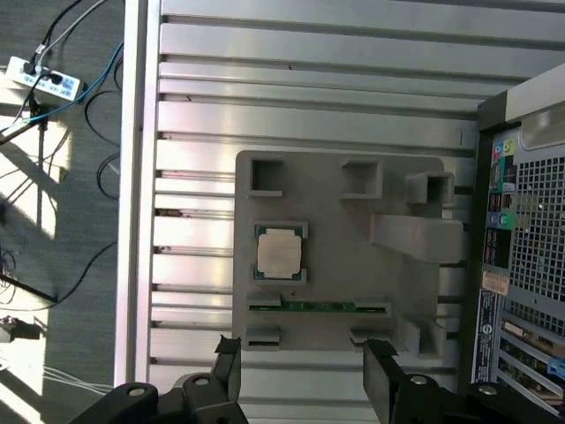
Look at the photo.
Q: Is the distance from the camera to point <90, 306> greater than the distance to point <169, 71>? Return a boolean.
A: true
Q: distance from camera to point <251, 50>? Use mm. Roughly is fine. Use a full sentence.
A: Point <251, 50> lies at roughly 361 mm from the camera.
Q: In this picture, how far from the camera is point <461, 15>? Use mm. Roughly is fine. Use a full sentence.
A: In this image, the depth of point <461, 15> is roughly 365 mm.
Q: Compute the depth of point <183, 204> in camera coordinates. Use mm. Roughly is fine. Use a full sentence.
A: Along the camera's viewing axis, point <183, 204> is 366 mm out.
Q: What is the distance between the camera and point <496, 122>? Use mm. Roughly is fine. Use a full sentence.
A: Point <496, 122> has a depth from the camera of 327 mm.
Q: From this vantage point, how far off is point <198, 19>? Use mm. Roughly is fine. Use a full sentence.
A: From where the picture was taken, point <198, 19> is about 360 mm away.
